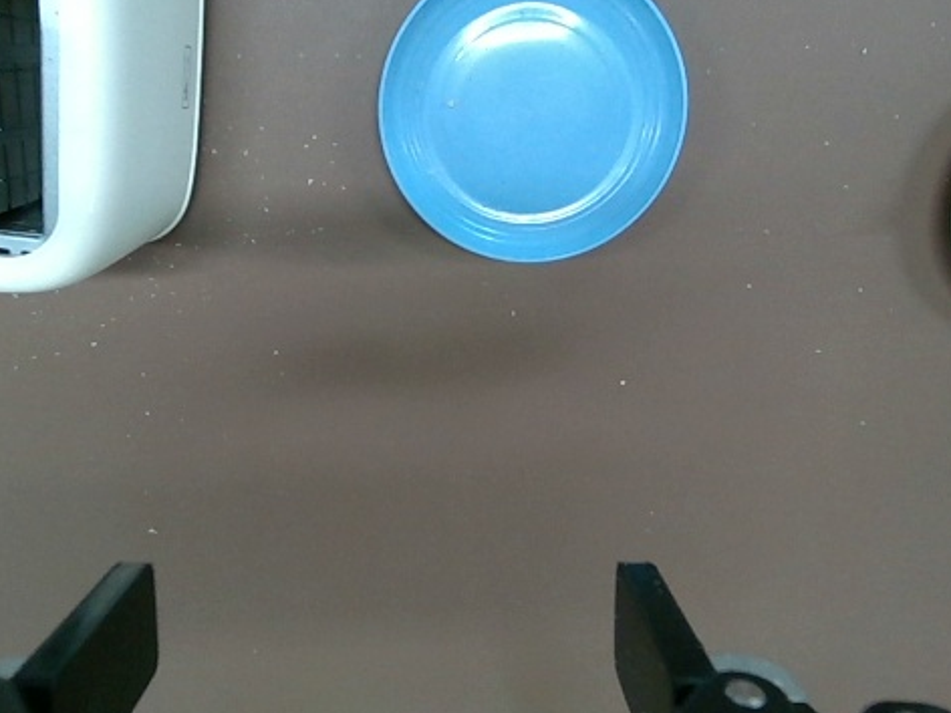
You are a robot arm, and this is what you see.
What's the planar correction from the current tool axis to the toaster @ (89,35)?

left: 14.9 cm, up: 15.9 cm

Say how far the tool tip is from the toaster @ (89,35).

29.9 cm

